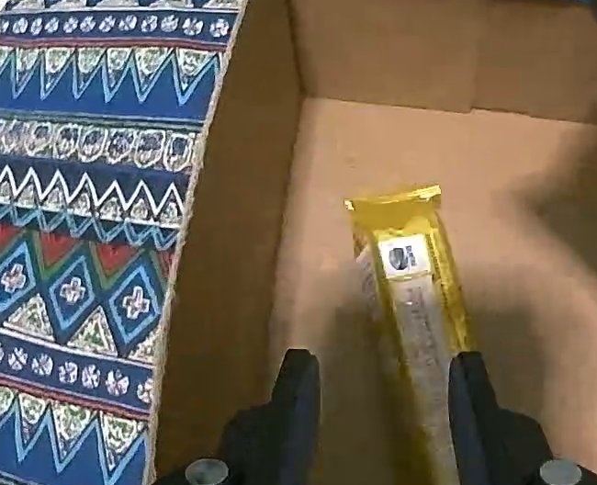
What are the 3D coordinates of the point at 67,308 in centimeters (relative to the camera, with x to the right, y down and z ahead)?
(-11.7, 3.3, 26.8)

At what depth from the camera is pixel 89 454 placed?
0.788 feet

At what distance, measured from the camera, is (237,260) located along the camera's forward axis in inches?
7.63

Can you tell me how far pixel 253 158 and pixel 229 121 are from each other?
3.1 centimetres

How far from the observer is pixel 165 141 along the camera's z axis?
0.296 m

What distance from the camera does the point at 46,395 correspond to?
250 mm

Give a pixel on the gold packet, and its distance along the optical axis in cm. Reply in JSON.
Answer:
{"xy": [429, 383], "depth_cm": 19.7}

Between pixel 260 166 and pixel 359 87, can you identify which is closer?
pixel 260 166

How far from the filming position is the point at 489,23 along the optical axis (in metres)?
0.225

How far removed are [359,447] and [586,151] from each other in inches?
7.49

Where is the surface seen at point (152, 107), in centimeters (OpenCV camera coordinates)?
(-8.3, -7.4, 30.2)

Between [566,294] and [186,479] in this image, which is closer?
[186,479]

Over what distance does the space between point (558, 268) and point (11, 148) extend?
11.99 inches

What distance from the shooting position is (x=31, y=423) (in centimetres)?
24.4

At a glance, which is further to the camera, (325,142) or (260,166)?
(325,142)

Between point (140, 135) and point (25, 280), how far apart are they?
0.100 metres

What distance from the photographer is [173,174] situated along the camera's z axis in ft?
0.954

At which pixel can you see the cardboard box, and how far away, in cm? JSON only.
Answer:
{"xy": [567, 264], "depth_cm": 24.6}

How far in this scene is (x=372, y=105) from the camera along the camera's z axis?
28.9 cm
